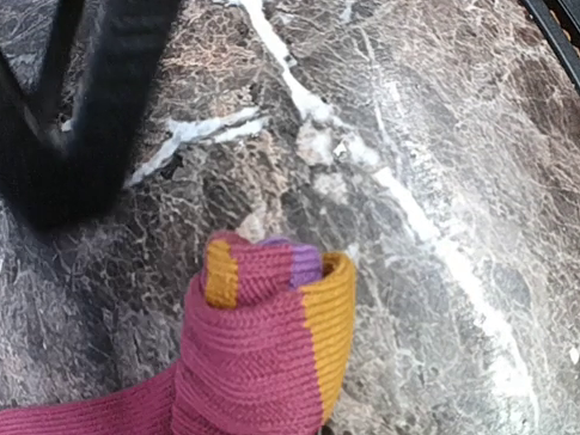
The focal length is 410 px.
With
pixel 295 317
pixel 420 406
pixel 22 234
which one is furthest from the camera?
pixel 22 234

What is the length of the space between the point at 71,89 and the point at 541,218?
0.548ft

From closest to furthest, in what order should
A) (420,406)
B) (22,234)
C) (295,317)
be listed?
(295,317)
(420,406)
(22,234)

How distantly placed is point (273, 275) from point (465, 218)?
0.064 m

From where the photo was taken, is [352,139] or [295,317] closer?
[295,317]

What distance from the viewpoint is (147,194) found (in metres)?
0.122

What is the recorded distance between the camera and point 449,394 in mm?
103

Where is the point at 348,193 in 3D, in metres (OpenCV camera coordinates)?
(0.017, -0.007, 0.117)

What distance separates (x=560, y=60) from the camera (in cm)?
12.0

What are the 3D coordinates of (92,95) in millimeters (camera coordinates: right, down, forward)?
(-25, -16, 47)

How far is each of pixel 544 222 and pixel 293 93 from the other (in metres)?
0.088

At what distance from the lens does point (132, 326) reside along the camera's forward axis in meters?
0.114

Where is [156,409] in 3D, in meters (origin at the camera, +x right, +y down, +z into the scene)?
(-0.036, 0.052, 0.098)

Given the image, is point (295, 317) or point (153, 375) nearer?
point (295, 317)

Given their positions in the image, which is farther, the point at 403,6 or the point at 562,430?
the point at 403,6

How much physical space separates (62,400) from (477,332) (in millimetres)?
131

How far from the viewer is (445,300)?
10.8 centimetres

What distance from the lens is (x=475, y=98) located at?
11.9 centimetres

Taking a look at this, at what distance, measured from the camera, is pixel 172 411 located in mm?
87

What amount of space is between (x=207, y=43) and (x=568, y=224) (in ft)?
0.437

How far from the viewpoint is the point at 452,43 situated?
0.124 meters

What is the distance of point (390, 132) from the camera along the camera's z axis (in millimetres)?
119

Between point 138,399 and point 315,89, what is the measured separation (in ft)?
0.351
